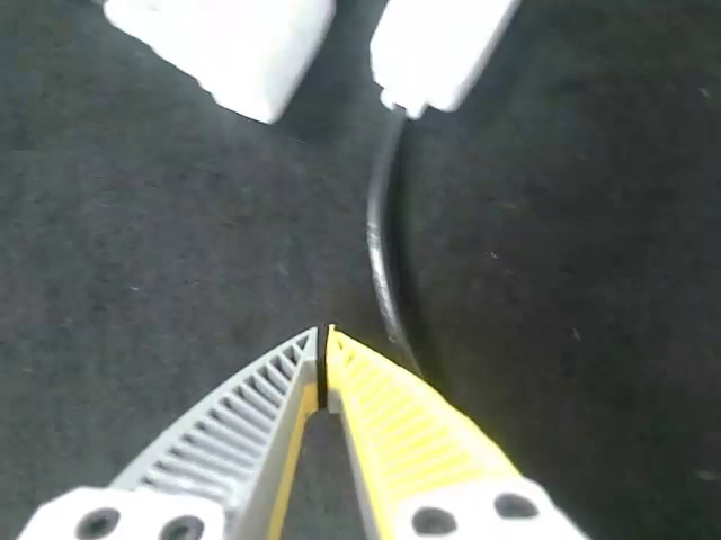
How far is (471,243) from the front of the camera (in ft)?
0.490

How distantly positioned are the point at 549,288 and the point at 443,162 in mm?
48

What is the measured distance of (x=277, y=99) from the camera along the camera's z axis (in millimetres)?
154

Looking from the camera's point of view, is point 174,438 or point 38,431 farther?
point 38,431

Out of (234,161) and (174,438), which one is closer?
(174,438)

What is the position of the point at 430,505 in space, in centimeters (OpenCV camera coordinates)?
(1.2, 3.4, 7.3)

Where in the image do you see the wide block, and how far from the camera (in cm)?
[231, 38], 14.7 cm

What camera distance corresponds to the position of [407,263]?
150 millimetres

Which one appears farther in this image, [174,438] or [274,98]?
[274,98]

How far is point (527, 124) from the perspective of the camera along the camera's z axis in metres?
0.156

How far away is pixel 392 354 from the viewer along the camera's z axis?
0.145 metres

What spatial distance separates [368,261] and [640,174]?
82 mm

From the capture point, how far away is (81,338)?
6.10 inches

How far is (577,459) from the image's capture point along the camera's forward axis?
135mm

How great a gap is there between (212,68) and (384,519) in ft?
0.402

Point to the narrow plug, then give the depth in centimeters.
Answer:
(439, 46), 14.2 centimeters

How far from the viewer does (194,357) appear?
15.0 cm

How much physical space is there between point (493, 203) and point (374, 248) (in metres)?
0.038

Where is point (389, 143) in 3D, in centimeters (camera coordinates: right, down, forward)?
(1.3, -3.7, 15.8)
